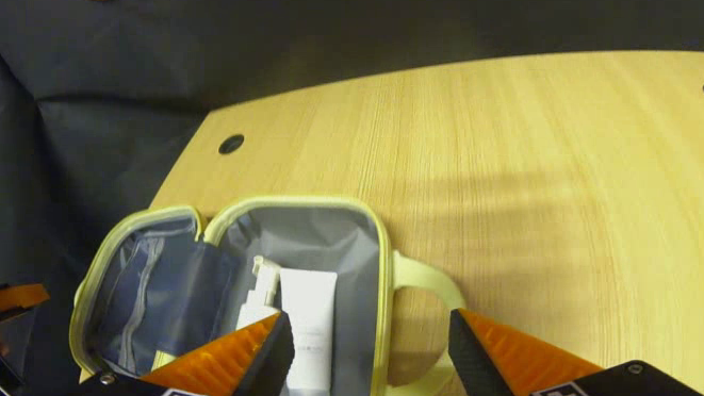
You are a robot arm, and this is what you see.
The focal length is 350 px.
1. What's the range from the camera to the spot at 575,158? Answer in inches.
13.6 inches
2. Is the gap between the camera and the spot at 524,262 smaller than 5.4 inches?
no
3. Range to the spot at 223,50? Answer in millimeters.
500 millimeters
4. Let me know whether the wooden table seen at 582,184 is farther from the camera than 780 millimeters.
no
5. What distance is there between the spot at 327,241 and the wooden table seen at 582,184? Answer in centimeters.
30.1 centimeters
